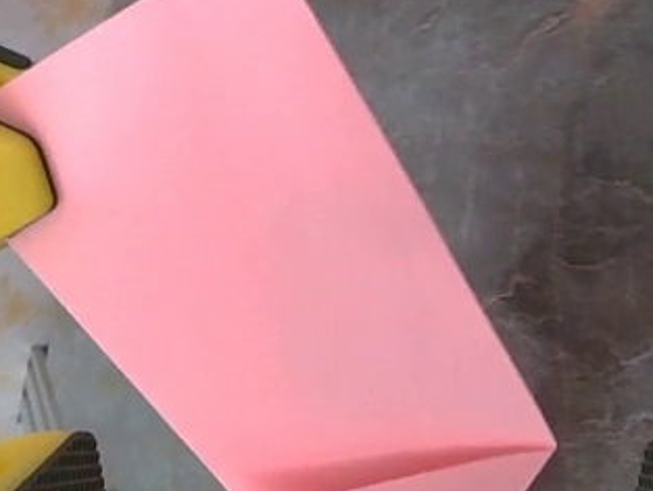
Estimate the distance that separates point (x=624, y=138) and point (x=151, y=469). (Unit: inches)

13.8

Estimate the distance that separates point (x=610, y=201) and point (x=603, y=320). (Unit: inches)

1.1

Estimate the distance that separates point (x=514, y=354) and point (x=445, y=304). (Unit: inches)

2.8

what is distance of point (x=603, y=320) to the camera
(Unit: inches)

7.2

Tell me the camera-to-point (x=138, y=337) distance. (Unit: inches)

6.7

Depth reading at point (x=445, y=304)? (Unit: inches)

5.7

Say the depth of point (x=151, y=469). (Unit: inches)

18.0

